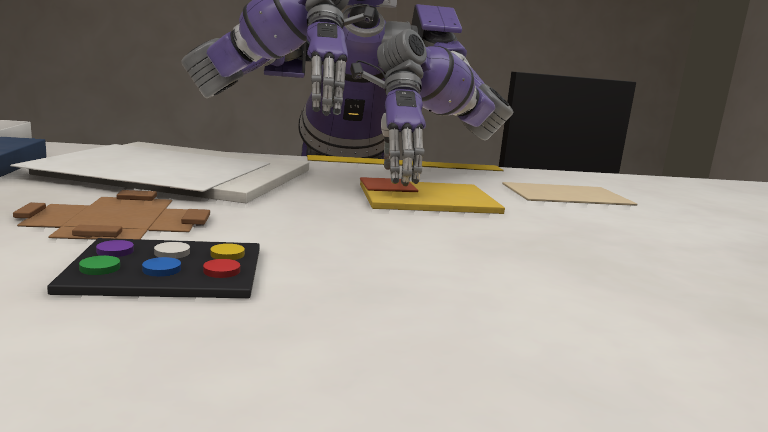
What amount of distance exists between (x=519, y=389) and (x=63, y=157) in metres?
0.893

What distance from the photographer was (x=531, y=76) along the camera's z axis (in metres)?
1.879

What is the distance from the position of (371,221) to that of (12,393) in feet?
1.736

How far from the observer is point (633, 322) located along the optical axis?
57.5cm

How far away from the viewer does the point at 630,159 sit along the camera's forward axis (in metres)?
5.903

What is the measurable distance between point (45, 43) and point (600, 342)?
551.7 cm

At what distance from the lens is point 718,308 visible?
0.629 meters

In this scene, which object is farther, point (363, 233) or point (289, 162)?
point (289, 162)

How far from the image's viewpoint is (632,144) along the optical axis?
19.231 ft

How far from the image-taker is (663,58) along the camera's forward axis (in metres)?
5.661

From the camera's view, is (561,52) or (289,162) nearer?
(289,162)

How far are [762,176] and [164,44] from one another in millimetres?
4633

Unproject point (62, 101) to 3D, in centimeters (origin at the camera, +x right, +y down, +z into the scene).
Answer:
(-276.7, -98.5, 500.8)

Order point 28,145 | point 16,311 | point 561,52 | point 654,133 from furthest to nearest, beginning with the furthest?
point 654,133 → point 561,52 → point 28,145 → point 16,311

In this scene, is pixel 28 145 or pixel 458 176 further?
pixel 458 176

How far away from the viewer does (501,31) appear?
17.621 ft

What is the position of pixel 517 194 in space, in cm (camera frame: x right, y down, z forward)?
(25.5, -4.1, 111.2)

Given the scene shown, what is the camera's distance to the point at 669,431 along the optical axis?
401 mm

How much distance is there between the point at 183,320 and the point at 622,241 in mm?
633

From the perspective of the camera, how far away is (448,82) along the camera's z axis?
1.072 m

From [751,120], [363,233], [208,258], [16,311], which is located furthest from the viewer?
[751,120]

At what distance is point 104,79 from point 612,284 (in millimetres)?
5242

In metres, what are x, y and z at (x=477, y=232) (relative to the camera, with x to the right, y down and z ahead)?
(0.135, 0.024, 0.838)
